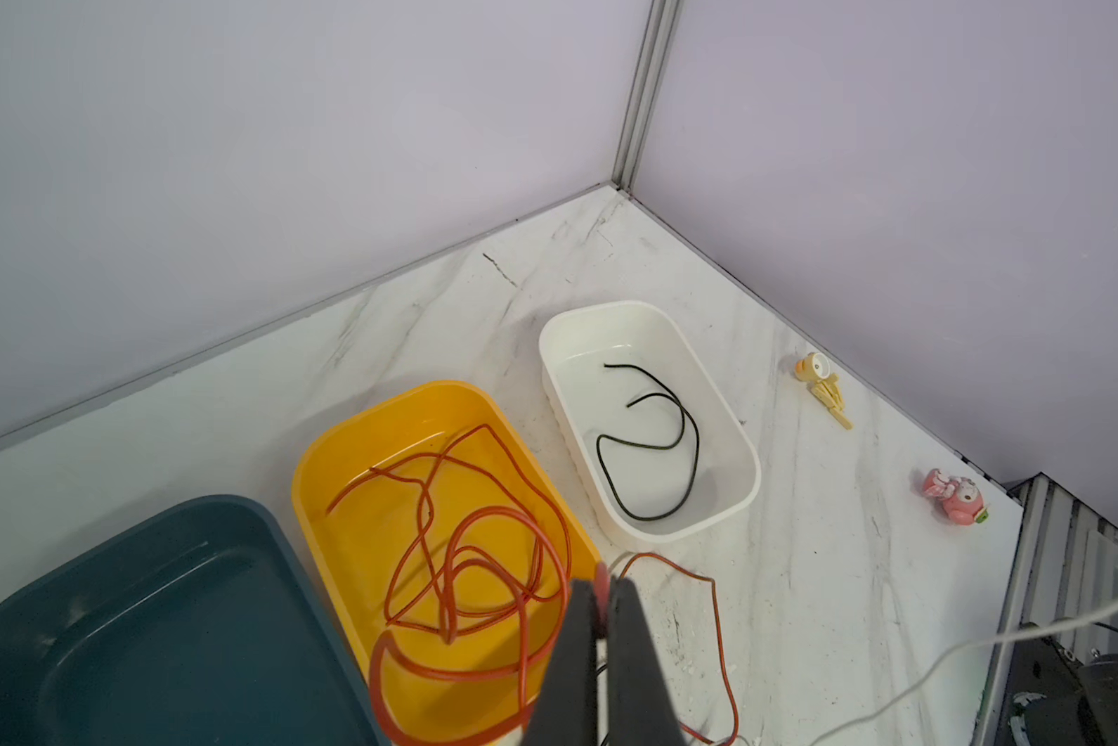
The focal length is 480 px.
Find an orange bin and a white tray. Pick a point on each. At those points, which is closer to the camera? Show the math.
Orange bin: pixel (358, 534), depth ≈ 39.3 cm
White tray: pixel (620, 332), depth ≈ 56.5 cm
Compare the depths: 39.3 < 56.5
Answer: orange bin
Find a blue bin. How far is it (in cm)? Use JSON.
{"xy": [166, 654], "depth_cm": 32.3}
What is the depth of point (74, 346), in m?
0.404
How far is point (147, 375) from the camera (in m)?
0.455
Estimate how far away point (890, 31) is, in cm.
52.1
